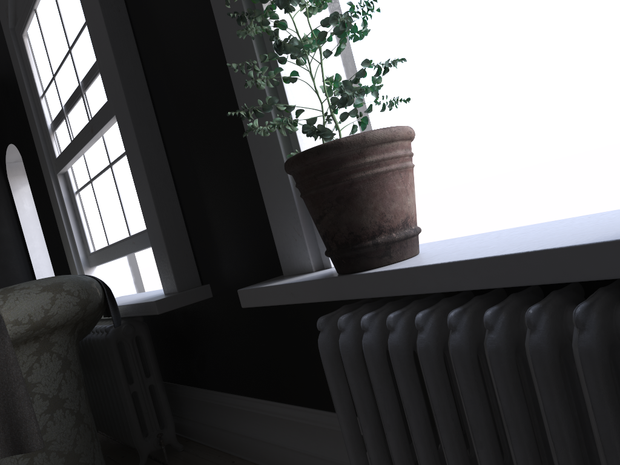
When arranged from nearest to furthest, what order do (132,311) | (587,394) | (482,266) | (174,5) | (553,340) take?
(587,394) → (553,340) → (482,266) → (174,5) → (132,311)

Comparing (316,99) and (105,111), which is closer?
(316,99)

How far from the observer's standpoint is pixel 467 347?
3.57ft

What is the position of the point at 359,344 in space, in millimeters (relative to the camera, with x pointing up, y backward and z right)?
(-260, -1373, 128)

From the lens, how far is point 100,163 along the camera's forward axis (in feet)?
11.2

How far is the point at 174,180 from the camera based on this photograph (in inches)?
108

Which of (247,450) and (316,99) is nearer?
(316,99)

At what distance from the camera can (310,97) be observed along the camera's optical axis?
75.8 inches

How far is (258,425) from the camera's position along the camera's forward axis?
2.58 m

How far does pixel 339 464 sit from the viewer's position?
2115 mm

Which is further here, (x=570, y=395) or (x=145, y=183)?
(x=145, y=183)

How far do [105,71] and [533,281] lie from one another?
2.46 metres

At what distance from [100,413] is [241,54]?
259 centimetres

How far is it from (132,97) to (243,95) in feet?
3.40

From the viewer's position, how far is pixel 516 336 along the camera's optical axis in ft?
3.41

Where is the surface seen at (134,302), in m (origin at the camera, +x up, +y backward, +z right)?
(-0.31, -2.84, -0.93)

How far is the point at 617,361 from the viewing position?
941 millimetres

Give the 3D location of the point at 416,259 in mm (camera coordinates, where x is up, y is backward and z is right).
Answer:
(-41, -1370, 271)

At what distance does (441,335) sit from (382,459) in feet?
1.36

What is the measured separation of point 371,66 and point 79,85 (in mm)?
2414

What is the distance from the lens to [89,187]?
3.67 metres

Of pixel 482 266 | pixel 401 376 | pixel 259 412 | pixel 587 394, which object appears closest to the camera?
pixel 587 394

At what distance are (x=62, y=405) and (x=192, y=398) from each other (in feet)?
3.38
